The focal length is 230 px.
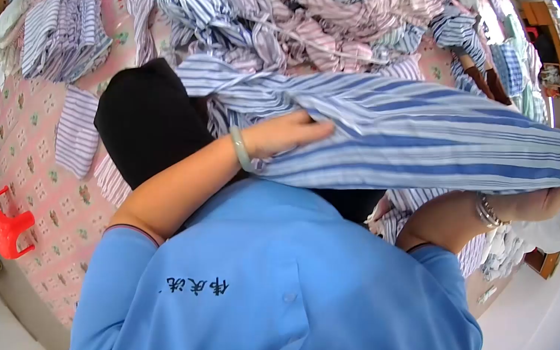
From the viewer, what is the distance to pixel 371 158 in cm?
22.9

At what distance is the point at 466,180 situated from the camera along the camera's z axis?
14.5 centimetres

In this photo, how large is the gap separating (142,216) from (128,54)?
2.306ft

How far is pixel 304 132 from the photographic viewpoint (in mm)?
282

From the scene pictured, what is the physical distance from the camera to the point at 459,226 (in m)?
0.222

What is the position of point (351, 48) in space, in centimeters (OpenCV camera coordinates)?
(23.6, -40.2, 62.5)

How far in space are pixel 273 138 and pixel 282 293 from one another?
18.6 cm

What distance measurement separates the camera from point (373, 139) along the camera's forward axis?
0.724 ft

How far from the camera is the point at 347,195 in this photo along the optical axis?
44.0 centimetres

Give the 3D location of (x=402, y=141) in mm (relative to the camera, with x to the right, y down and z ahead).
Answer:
(115, -32, 191)

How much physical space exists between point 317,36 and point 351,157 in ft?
1.683

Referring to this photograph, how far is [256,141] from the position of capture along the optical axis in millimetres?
298

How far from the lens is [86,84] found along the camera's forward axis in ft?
1.898

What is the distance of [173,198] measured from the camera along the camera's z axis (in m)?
0.273

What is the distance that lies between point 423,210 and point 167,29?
2.853 ft

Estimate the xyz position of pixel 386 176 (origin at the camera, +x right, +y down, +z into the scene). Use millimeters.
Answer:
(112, 1, 222)

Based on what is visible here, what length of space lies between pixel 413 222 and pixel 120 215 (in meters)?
0.425

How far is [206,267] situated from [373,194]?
36.7 cm
